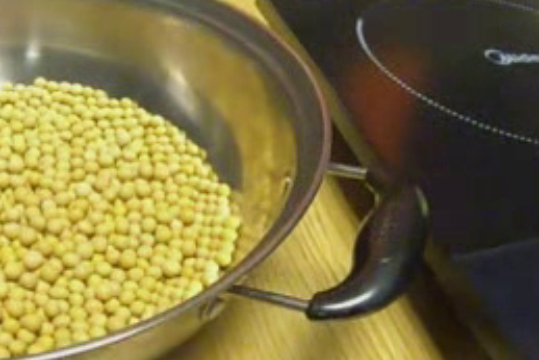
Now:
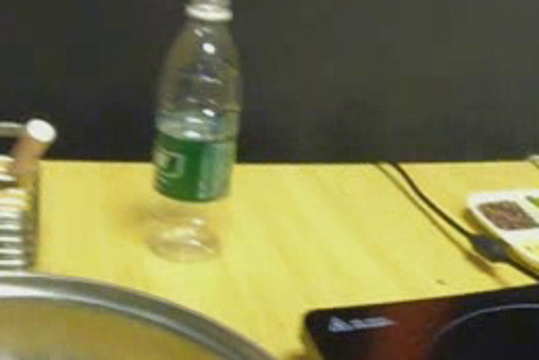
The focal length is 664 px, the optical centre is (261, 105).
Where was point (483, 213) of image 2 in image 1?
out of view
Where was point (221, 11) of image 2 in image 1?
out of view
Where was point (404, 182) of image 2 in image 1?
out of view
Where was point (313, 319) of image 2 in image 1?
out of view
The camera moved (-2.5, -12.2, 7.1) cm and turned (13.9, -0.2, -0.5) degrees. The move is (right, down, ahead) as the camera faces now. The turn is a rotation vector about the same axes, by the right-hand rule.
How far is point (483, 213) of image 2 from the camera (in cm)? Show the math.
Same point in image 1: out of view, so can't triangulate
Depth ≈ 57.2 cm
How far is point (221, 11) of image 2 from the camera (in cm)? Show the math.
Same point in image 1: out of view, so can't triangulate
Depth ≈ 46.6 cm
